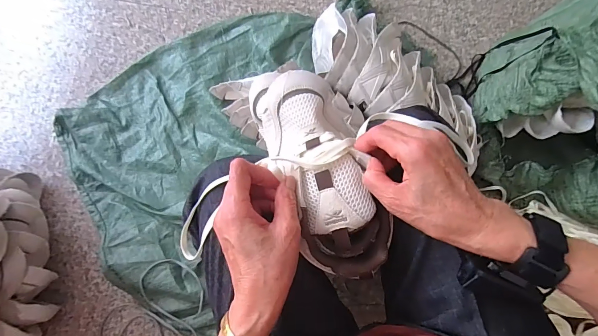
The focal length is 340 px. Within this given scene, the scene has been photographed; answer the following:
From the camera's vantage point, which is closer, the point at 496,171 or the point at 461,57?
the point at 496,171

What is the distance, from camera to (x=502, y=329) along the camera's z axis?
0.299 m

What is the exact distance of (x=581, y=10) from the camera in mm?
525

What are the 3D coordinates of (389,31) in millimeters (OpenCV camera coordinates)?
(191, -283, 691)

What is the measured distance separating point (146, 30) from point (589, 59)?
34.54 inches

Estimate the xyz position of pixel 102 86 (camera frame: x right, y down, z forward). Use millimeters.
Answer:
(-435, -183, 796)

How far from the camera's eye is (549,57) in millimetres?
537

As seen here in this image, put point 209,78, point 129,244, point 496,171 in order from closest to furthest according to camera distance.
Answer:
point 496,171, point 129,244, point 209,78

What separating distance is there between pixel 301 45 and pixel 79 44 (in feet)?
1.672

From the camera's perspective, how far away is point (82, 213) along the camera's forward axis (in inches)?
29.94

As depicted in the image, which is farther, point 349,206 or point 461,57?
point 461,57

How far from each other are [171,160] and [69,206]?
241 mm

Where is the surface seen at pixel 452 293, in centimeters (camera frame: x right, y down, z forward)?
(14.9, 12.2, 31.1)

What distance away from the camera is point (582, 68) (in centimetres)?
49.4

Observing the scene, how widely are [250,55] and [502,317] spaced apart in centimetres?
70.1

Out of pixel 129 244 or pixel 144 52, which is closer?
pixel 129 244

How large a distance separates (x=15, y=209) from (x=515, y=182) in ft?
3.153

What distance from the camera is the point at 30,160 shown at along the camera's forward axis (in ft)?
2.553

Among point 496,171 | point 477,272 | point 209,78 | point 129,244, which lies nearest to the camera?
point 477,272

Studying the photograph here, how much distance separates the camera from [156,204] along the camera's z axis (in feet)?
2.447

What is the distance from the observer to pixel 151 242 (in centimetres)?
71.6

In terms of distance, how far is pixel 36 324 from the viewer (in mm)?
684

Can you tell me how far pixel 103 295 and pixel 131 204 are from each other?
19.5cm
